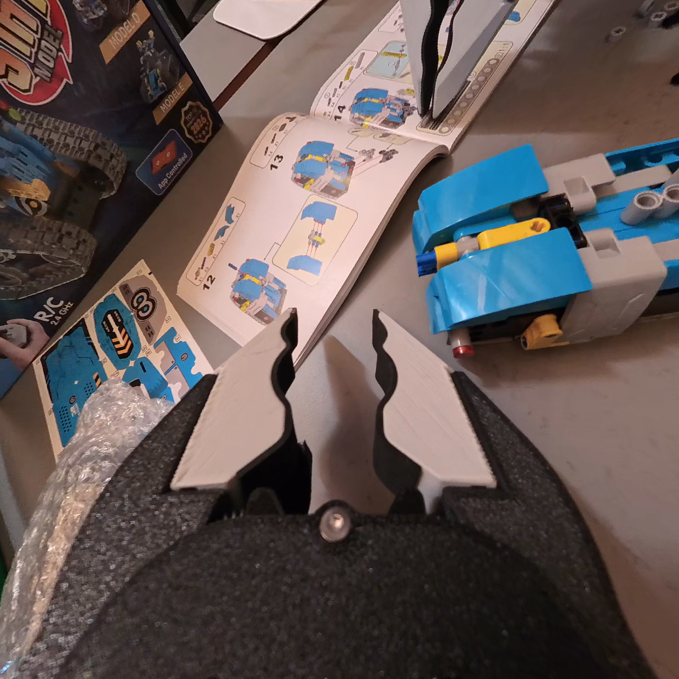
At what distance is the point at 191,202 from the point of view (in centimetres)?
25.4

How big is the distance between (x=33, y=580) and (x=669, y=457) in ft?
0.880

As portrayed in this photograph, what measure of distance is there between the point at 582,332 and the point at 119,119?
0.324 metres

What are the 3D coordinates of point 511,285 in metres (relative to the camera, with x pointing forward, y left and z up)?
(0.096, -0.058, 0.018)

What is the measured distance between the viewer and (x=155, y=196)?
0.853 ft

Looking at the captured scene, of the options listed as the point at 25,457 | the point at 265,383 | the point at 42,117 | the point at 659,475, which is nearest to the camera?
the point at 265,383

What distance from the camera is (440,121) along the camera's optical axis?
7.52 inches

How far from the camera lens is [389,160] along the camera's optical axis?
177 millimetres

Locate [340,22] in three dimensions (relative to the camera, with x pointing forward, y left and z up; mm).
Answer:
(274, -1, 306)

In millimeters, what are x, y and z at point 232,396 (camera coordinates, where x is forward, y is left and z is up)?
(84, 32, -17)

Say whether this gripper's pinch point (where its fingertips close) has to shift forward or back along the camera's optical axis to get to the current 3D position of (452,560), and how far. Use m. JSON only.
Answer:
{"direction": "back", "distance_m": 0.106}

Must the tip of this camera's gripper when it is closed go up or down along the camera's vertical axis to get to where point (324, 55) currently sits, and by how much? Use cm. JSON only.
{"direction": "up", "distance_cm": 25.0}

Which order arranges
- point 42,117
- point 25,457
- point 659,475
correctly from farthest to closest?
point 25,457, point 42,117, point 659,475

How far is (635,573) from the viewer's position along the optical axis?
10.3cm

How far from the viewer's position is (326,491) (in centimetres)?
14.4

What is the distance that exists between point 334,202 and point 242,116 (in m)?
0.178

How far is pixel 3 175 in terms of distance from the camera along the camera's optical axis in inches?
7.19

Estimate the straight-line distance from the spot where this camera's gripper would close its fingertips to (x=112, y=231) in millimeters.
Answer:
231

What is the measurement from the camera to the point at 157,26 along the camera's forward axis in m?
0.207

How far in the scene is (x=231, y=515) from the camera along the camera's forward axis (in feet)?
0.210

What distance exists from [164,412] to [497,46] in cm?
32.7

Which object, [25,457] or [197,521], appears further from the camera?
[25,457]

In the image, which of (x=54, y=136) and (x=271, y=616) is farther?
(x=54, y=136)

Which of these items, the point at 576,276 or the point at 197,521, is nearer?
the point at 197,521

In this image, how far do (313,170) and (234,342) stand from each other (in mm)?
128

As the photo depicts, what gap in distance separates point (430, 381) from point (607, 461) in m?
0.092

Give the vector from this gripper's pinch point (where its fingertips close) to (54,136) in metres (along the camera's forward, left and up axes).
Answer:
(0.039, 0.192, 0.123)
